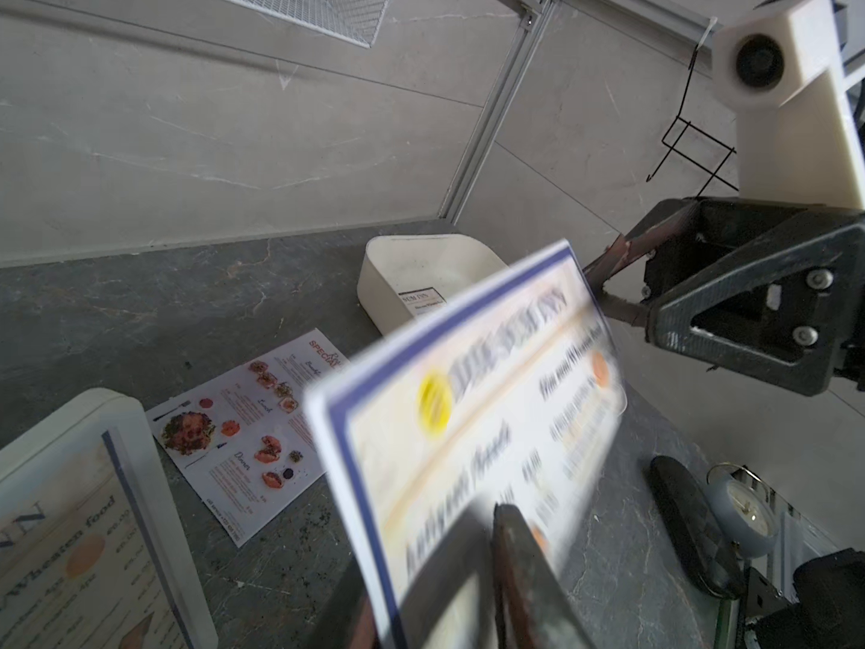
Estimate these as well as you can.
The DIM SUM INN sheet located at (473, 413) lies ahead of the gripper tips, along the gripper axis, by 15mm.
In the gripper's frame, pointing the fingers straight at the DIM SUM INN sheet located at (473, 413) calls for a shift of 7mm to the right and 21mm up.
